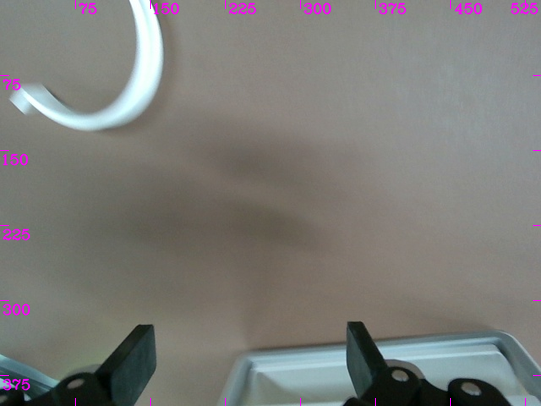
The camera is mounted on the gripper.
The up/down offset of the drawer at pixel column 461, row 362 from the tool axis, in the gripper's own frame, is ninety-five millimetres down.
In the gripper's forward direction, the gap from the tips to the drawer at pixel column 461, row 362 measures one hundred thirty-two millimetres.
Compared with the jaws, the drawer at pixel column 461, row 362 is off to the right.
